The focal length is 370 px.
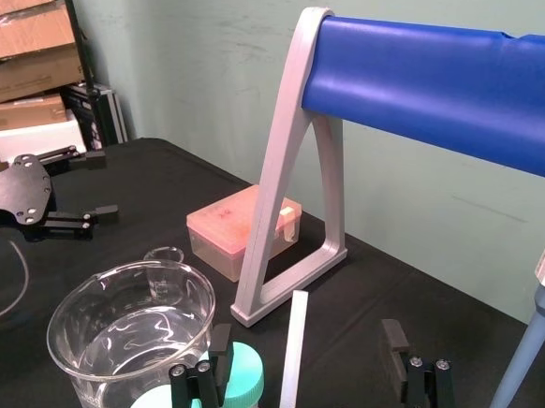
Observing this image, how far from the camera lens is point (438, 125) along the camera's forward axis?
22.3 cm

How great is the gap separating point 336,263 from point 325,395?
0.17m

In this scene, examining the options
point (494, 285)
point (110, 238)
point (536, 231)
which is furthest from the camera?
point (494, 285)

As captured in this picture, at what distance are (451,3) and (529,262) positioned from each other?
429 mm

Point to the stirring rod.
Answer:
[294, 346]

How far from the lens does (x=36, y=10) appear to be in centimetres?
140.5

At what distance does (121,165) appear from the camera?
26.66 inches

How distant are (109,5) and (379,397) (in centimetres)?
153.2

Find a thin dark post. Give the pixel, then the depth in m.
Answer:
[77, 36], 0.970 m

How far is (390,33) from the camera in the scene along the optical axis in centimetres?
23.7

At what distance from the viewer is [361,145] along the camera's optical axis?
0.76m

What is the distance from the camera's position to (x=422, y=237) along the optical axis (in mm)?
729

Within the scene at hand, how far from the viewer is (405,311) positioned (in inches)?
14.85

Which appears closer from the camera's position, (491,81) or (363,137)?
(491,81)

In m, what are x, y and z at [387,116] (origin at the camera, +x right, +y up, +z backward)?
(0.077, 0.059, -0.244)

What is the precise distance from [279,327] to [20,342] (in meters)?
0.24

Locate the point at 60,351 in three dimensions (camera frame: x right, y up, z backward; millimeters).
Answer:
(-117, -82, -206)

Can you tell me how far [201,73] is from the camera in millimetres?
1082

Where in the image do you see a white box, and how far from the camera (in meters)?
(27,139), 1.436 meters

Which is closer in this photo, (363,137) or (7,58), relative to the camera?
(363,137)
